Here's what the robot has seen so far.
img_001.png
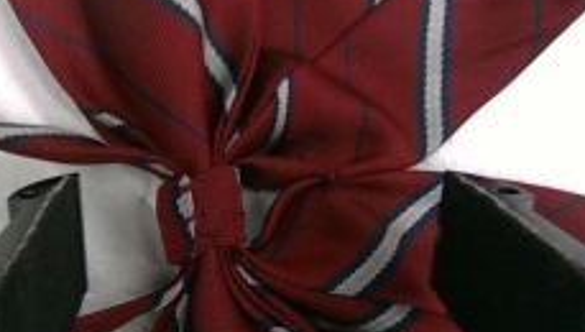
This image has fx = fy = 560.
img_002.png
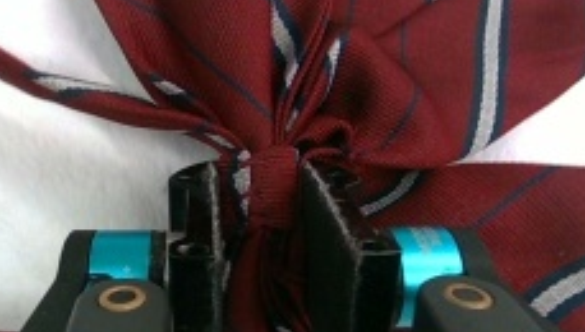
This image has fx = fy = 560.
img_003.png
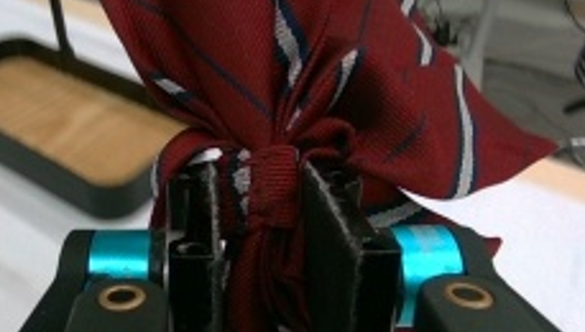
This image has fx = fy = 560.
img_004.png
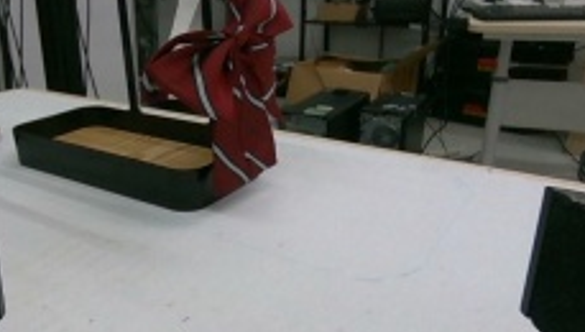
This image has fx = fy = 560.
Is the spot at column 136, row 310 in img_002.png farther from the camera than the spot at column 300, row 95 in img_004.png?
no
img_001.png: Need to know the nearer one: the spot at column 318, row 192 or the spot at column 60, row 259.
the spot at column 60, row 259
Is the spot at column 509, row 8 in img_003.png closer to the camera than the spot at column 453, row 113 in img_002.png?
no
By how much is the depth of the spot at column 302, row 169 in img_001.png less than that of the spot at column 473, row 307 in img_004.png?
16.4cm
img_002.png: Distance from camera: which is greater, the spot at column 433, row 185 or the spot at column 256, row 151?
the spot at column 433, row 185
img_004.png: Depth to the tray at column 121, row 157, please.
~37.2cm
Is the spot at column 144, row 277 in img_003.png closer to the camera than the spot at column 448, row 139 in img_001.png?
yes
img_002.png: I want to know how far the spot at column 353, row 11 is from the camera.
~11.5cm
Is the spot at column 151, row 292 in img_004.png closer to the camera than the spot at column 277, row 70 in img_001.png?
no
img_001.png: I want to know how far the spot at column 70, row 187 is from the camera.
~8.4cm
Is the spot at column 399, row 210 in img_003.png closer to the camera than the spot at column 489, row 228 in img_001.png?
no
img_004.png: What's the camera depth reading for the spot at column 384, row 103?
~191.8cm
